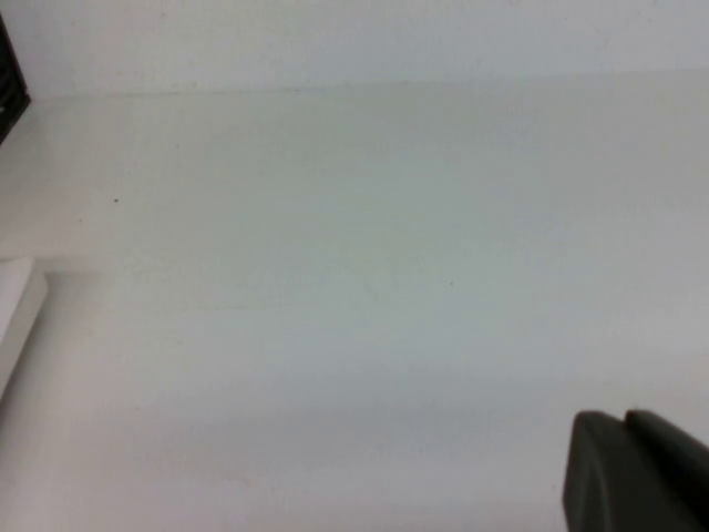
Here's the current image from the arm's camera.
(1) Is pixel (393, 217) in front of pixel (24, 302), as seen from the camera? Write 1 for yes and 0 for no.
Solution: 0
(2) Please give distance of pixel (451, 171) from pixel (153, 295). Answer in a sentence.
Solution: As the crow flies, pixel (451, 171) to pixel (153, 295) is 210 mm.
(3) what's the real distance pixel (24, 302) to pixel (393, 217)
Answer in a sentence.
Solution: The vector from pixel (24, 302) to pixel (393, 217) has a length of 210 mm.
(4) Next, the distance between pixel (679, 440) and pixel (646, 325). Answer in a sentence.
Solution: The estimated distance from pixel (646, 325) to pixel (679, 440) is 265 mm.
(5) i need the depth for pixel (646, 325)
Answer in a sentence.
Solution: Along the camera's viewing axis, pixel (646, 325) is 346 mm out.
(6) depth of pixel (437, 409)
Answer in a sentence.
Solution: The camera sees pixel (437, 409) at a depth of 309 mm.
